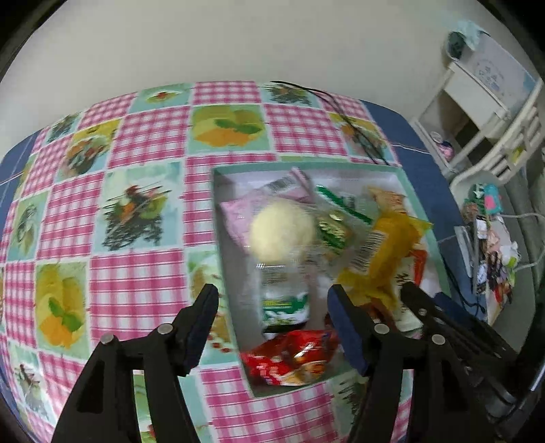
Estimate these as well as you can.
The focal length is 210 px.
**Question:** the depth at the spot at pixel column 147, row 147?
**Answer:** 237 mm

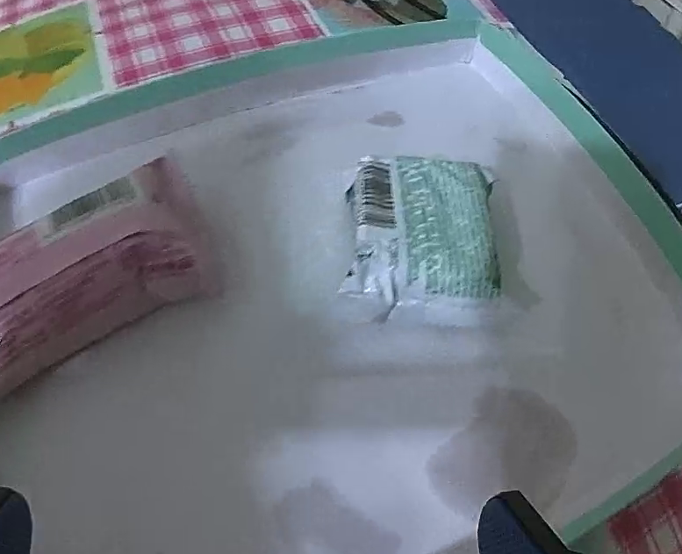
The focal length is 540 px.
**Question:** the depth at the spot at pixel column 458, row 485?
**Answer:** 167 mm

